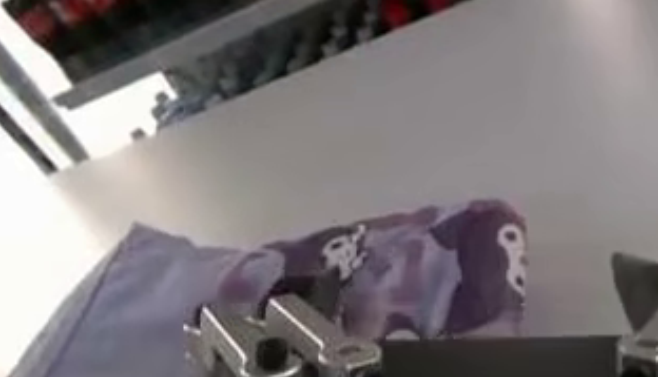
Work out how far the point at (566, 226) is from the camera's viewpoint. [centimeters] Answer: 27.2
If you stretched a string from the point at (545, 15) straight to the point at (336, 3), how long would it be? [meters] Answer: 0.944
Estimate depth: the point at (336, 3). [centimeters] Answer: 131.6
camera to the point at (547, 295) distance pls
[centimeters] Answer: 25.0
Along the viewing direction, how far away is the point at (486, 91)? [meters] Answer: 0.383
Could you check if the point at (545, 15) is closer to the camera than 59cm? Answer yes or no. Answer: yes
